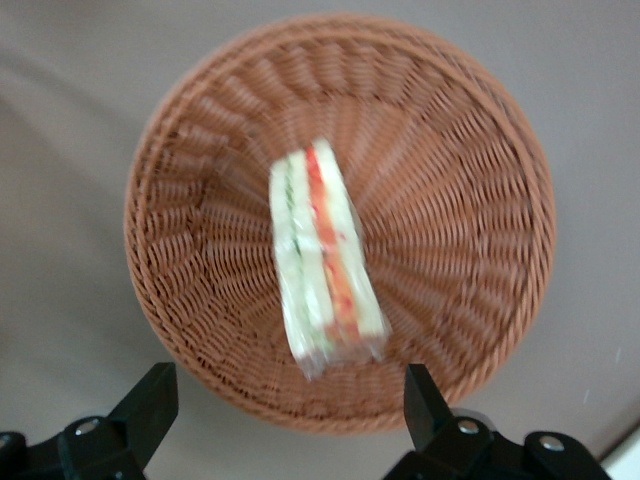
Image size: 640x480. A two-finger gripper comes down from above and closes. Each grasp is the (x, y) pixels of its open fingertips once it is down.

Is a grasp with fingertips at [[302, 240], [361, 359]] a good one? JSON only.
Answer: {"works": false, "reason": "slips"}

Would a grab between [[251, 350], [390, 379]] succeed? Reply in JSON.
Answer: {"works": false, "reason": "slips"}

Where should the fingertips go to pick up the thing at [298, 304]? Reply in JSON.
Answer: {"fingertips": [[266, 313], [400, 282]]}

